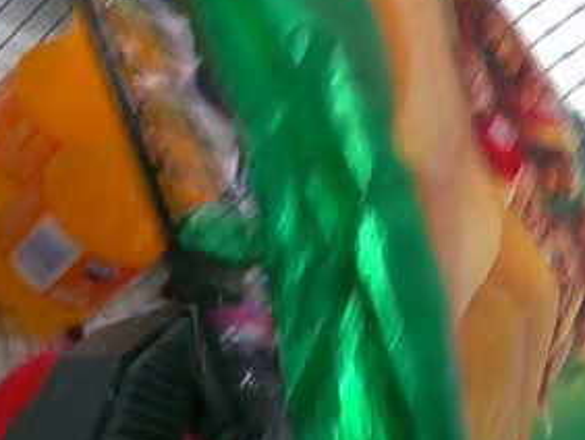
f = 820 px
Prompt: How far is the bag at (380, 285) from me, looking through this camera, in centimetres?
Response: 8.2 cm

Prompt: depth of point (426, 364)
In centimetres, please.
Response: 8.0 cm

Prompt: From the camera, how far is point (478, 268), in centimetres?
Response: 10.5 cm

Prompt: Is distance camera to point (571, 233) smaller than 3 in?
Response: No

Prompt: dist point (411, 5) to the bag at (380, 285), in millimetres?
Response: 54 mm

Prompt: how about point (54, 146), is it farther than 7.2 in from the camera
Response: Yes

